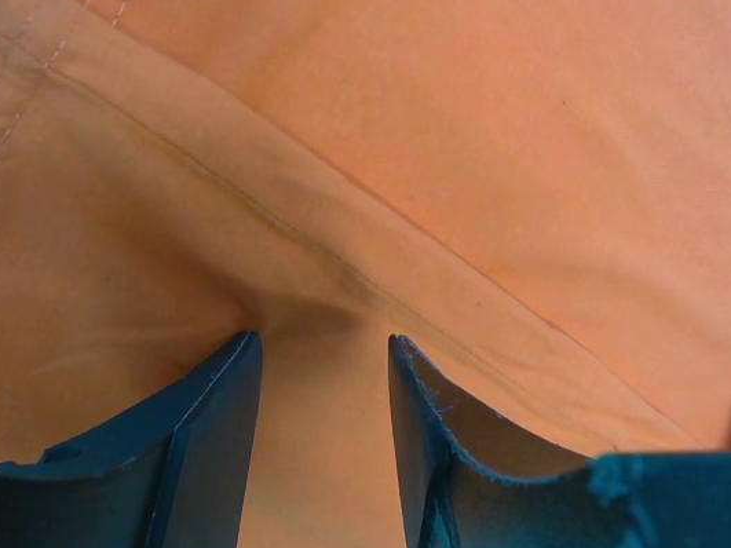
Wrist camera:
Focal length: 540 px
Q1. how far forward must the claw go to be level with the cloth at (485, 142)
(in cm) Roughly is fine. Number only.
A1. 6

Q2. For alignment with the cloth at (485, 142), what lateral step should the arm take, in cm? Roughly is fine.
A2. 5 to the right

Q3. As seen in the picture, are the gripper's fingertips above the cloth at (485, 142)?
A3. no

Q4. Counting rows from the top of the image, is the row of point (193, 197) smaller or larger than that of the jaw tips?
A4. smaller

